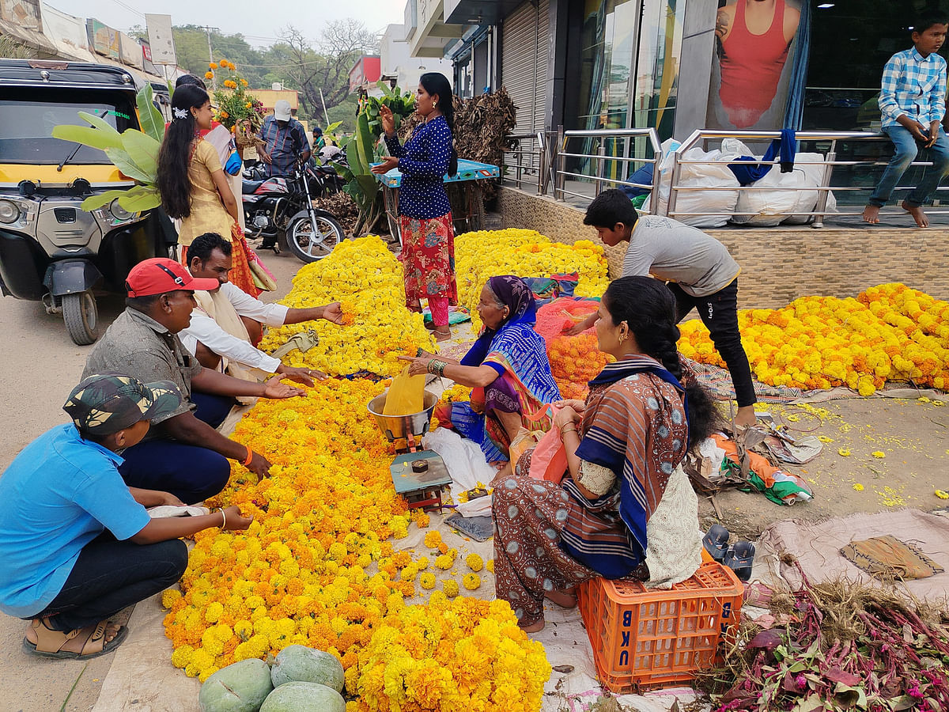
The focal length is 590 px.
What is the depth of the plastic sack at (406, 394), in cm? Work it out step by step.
Edges: (405, 366), (405, 415)
Actual size ≈ 31.5 cm
Size in pixels = 415 − 366 = 49 px
Distance = focal length × actual size ÷ size in pixels = 590 × 31.5 ÷ 49 = 379.3 cm
